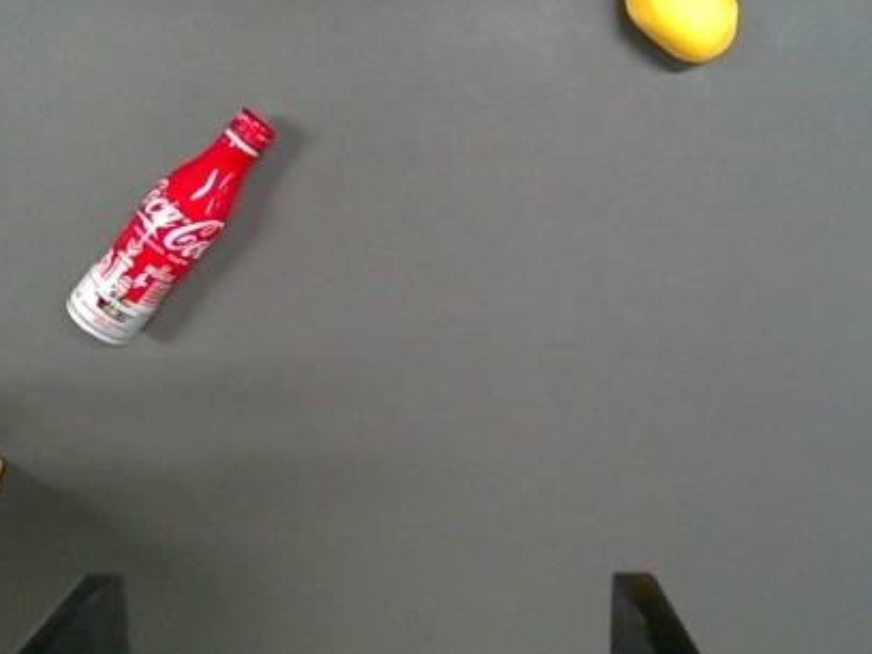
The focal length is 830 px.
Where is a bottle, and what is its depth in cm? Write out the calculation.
Position in the image: (180, 219)
Edge pixels: (88, 333), (260, 118)
Apparent size = sqrt((260 - 88)**2 + (333 - 118)**2) = 275 px
Actual size ~ 19.9 cm
Depth = focal length * actual size / apparent size = 830 * 19.9 / 275 = 60.1 cm
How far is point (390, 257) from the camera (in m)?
0.609
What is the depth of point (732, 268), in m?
0.612
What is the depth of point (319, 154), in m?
0.594
